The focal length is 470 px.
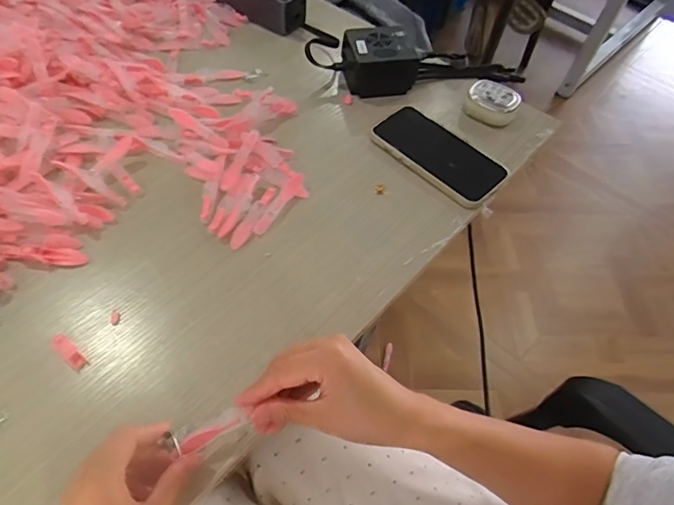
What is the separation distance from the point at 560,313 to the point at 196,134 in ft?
3.884

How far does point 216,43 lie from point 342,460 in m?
0.514

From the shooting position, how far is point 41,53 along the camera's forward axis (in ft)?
1.625

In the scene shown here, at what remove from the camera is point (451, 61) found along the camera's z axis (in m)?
0.594

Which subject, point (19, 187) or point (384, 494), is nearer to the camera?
point (384, 494)

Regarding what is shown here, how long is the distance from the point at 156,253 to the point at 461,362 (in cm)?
94.7

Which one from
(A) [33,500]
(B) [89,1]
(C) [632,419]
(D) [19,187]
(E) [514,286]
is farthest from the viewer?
(E) [514,286]

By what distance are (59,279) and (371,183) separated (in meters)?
0.309

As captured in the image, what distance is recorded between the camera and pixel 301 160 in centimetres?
49.3

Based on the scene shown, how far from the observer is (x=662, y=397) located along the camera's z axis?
1321mm

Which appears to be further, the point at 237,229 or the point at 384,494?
the point at 237,229

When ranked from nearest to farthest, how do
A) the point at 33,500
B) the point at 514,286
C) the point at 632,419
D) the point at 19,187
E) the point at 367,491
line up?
the point at 33,500 < the point at 367,491 < the point at 19,187 < the point at 632,419 < the point at 514,286

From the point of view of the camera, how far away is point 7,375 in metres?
0.346

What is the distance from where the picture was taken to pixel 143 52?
58.4 centimetres

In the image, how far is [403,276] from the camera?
446mm

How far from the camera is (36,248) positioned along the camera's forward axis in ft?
1.304

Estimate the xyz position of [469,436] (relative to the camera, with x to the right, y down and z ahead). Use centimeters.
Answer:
(9.3, 13.0, 33.8)

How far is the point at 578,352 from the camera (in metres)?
1.310

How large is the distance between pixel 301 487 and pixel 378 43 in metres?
0.474

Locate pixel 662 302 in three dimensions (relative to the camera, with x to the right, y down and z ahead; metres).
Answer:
(0.947, 0.147, 1.422)

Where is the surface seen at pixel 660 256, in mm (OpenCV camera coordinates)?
(997, 13, 1507)

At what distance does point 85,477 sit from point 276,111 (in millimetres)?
394

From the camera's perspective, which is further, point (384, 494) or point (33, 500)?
point (384, 494)
